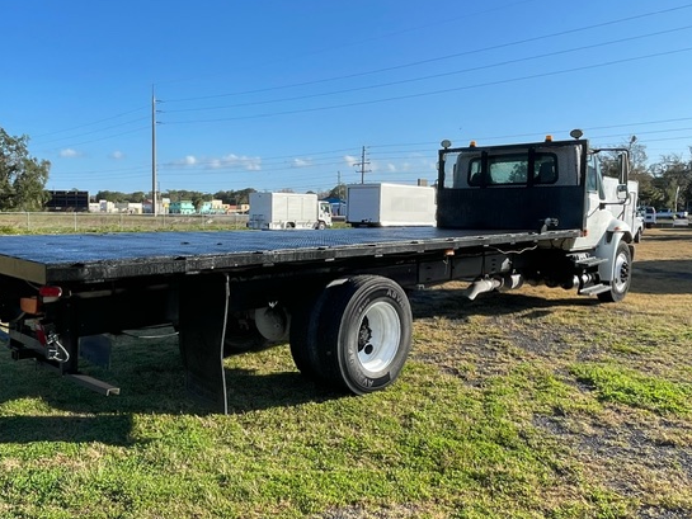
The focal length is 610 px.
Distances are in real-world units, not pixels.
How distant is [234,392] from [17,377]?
1.98 metres

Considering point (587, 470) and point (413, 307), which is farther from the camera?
point (413, 307)

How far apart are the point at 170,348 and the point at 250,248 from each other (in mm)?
2610

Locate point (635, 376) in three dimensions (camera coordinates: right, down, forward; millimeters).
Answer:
(2666, 1079, 5722)

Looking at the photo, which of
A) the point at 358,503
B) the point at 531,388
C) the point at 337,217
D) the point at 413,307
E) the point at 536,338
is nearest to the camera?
the point at 358,503

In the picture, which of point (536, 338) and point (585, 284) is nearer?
point (536, 338)

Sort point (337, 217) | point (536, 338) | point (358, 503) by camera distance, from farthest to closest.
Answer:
point (337, 217) > point (536, 338) > point (358, 503)

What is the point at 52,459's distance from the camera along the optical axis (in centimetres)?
371

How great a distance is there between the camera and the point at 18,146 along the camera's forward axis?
202ft

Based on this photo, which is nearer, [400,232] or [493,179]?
[400,232]

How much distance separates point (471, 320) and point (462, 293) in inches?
95.0

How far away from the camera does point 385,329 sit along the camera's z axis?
17.4 feet

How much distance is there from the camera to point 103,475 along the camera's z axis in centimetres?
351

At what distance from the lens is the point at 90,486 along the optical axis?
3.37m

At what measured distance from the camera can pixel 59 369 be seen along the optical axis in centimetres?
390

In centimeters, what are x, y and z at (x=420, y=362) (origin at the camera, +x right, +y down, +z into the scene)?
(75, 104, 617)

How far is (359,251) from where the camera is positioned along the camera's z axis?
4.81m

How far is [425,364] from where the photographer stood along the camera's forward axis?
6.08 m

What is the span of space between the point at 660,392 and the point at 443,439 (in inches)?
88.9

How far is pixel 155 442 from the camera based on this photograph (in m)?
4.04

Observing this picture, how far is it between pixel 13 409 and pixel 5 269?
5.17 feet

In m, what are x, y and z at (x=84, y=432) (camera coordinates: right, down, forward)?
(-1.83, 1.21, 4.18)

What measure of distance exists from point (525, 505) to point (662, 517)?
70 centimetres
